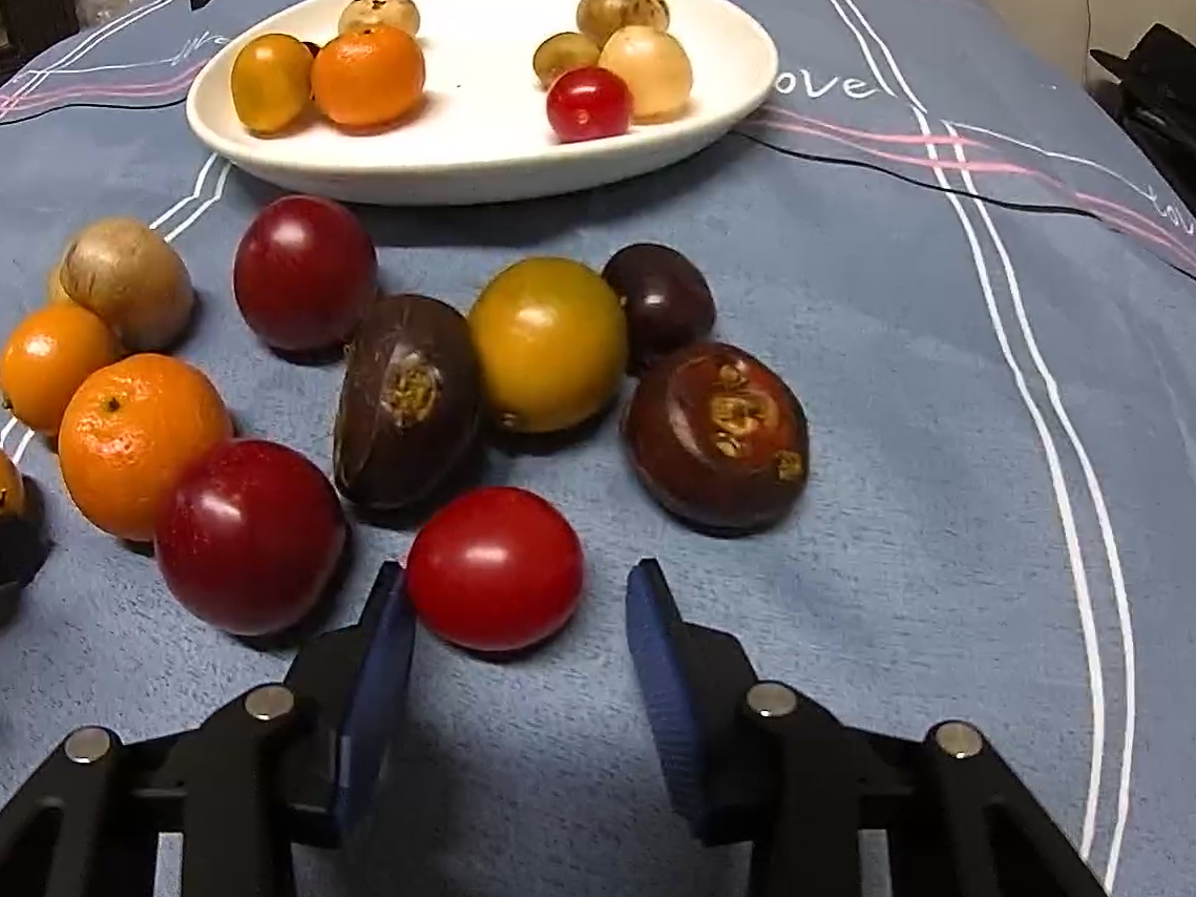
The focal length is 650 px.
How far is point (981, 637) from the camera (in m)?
0.110
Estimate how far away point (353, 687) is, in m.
0.079
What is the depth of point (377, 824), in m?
0.098
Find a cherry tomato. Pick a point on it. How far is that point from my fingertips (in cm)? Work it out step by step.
Where the fingertips would meet: pixel (529, 595), depth ≈ 12.9 cm
Cherry tomato: pixel (495, 567), depth ≈ 10.4 cm
Forward = object depth − fingertip depth = 10.4 − 12.9 = -2.5 cm
Right of the fingertips ≈ -0.6 cm
Down from the fingertips ≈ -1.2 cm
Total distance = √(forward² + right² + down²) = √((-2.5)² + (-0.6)² + (-1.2)²) = 2.8 cm
